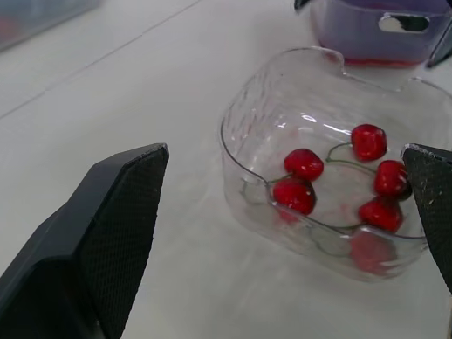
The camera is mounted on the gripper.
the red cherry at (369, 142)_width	2.8 centimeters
